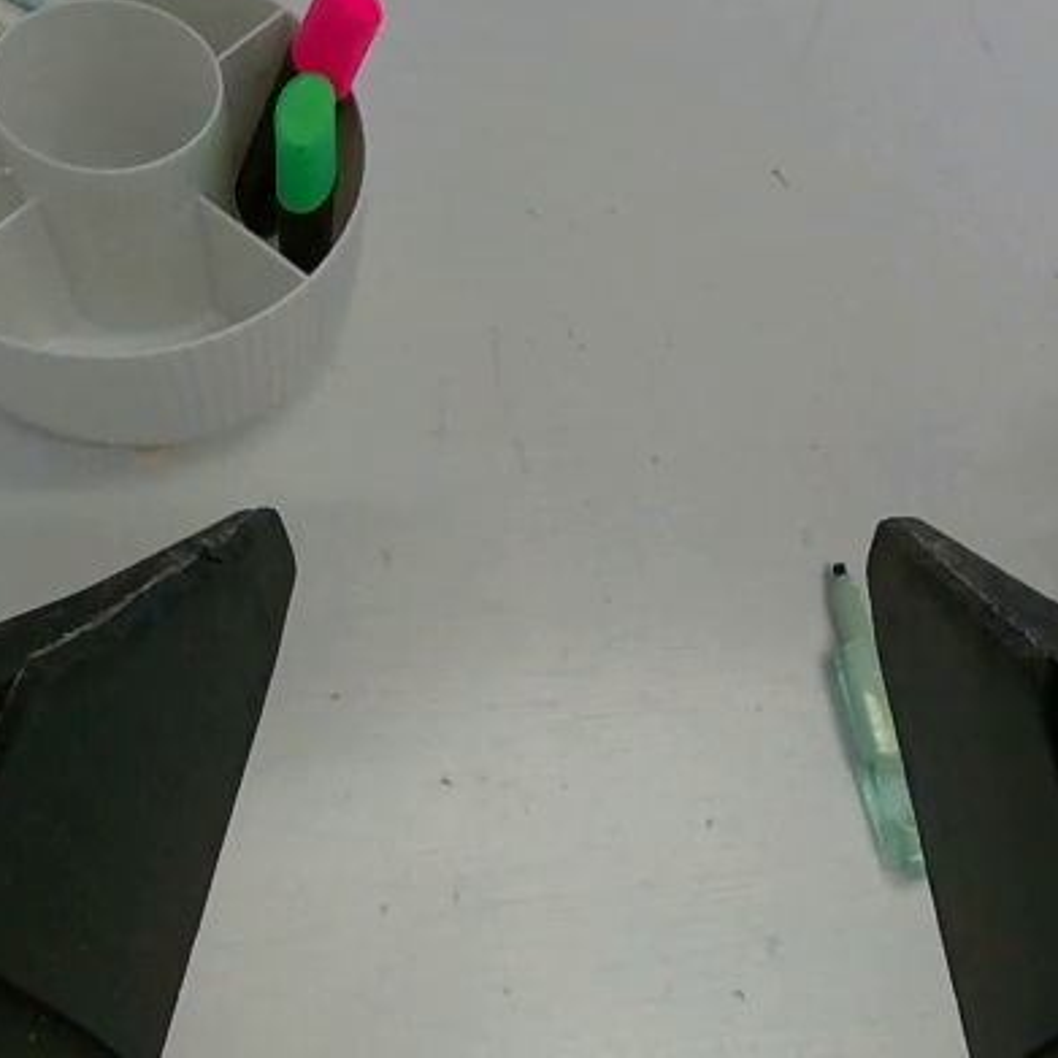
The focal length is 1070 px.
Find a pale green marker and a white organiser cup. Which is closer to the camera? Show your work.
Pale green marker: at (864, 704), depth ≈ 39.8 cm
White organiser cup: at (101, 85), depth ≈ 32.0 cm
Depths: 32.0 < 39.8
Answer: white organiser cup
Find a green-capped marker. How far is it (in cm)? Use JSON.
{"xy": [304, 117], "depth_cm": 29.3}
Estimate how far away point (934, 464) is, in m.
0.463
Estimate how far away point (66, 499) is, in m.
0.362
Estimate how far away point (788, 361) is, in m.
0.464
